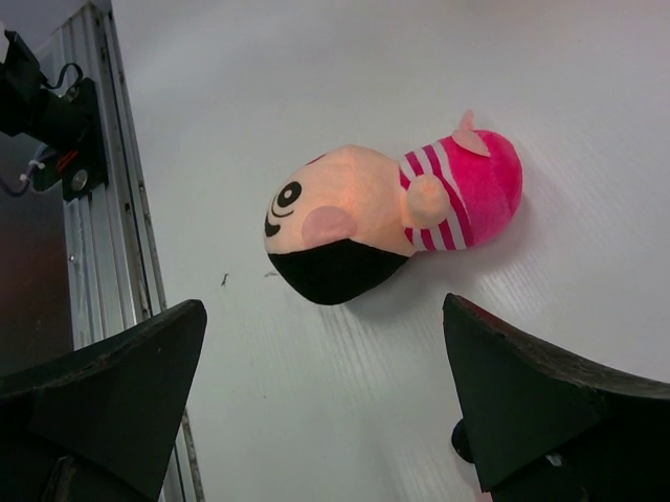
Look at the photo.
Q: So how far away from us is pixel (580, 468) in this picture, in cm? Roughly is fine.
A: 7cm
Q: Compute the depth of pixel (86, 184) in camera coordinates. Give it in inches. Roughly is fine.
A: 20in
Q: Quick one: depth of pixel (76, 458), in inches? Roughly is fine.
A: 3in
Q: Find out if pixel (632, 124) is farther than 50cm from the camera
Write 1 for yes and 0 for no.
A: 0
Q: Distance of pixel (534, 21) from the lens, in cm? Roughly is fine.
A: 33cm
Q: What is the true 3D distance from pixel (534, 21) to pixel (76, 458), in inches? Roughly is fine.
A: 16in
